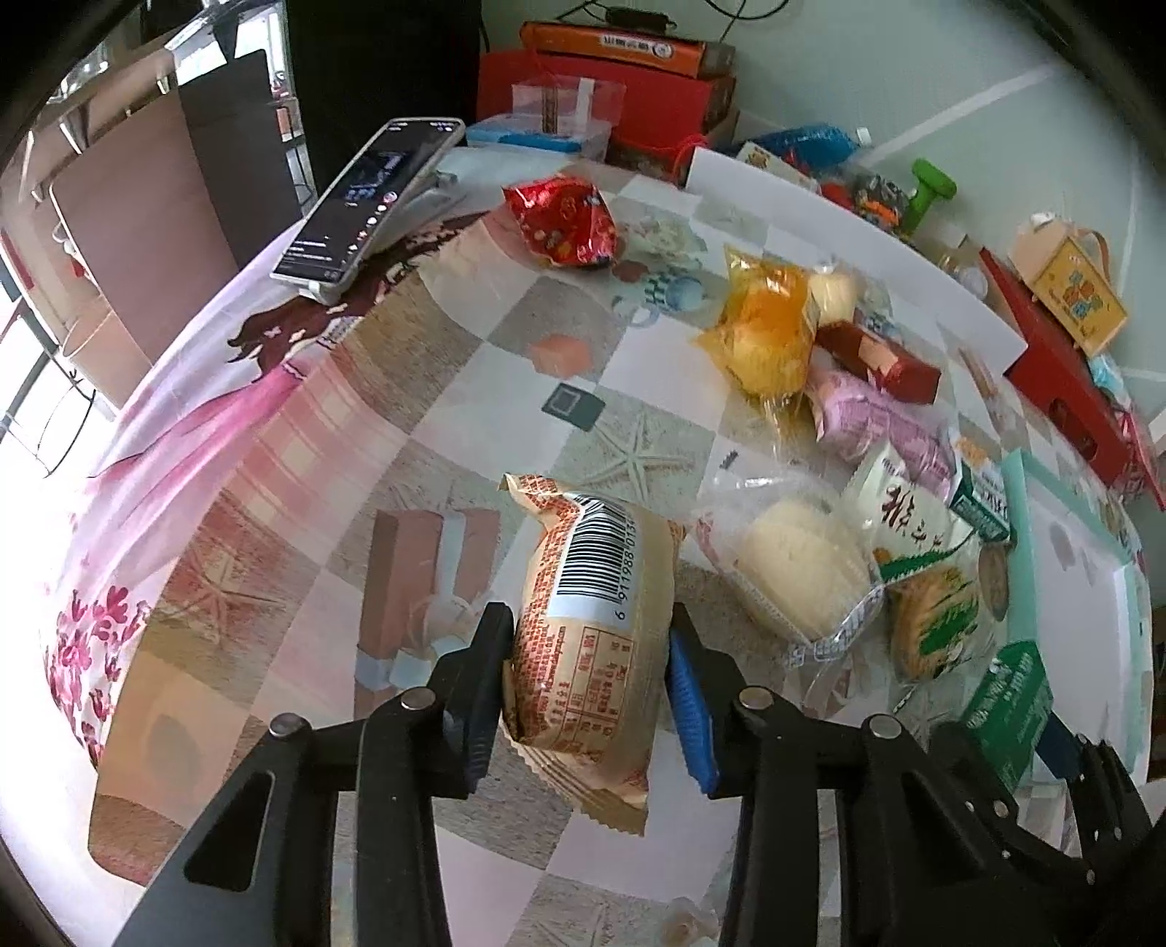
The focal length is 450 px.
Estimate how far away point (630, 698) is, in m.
0.091
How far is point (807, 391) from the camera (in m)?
0.200
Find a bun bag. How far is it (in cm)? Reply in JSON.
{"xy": [796, 577], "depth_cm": 13.9}
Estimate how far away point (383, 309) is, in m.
0.173
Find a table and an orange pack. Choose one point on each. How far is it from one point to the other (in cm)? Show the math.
Table: pixel (307, 466), depth ≈ 15.0 cm
Orange pack: pixel (593, 618), depth ≈ 9.4 cm
Offset in the image plane ≈ 11.5 cm
Depth offset = 15.0 - 9.4 = 5.6 cm
Straight-line distance = √(offset in the image plane² + depth offset²) = √(11.5² + 5.6²) = 12.8 cm
